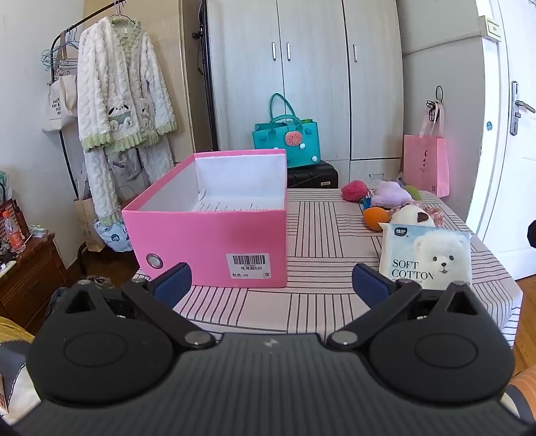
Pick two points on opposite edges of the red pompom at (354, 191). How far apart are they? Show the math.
Actual size ≈ 5.9 cm
Opposite edges: (342, 198), (366, 185)
Size in pixels = √((366 − 342)² + (198 − 185)²) = 27 px
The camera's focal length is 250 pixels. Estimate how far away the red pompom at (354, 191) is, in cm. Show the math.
Distance from the camera = focal length × actual size / size in pixels = 250 × 5.9 / 27 = 54.6 cm
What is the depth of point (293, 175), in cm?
111.4
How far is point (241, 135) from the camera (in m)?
1.236
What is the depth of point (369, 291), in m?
0.109
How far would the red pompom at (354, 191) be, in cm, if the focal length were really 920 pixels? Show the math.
Distance from the camera = focal length × actual size / size in pixels = 920 × 5.9 / 27 = 201.0 cm
